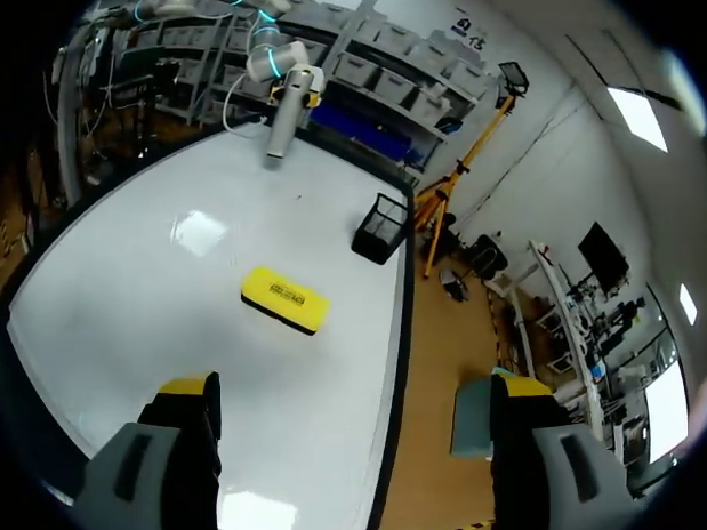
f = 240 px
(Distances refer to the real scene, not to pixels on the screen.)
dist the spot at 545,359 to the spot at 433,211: 2.42 m.
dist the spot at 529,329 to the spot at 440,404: 2.09 m.
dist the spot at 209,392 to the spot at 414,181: 2.42 m.
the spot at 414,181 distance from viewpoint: 2.23 m.
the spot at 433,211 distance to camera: 2.01 m.
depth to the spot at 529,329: 2.38 m.
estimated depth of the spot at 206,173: 0.41 m.
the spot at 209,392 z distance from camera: 0.07 m.
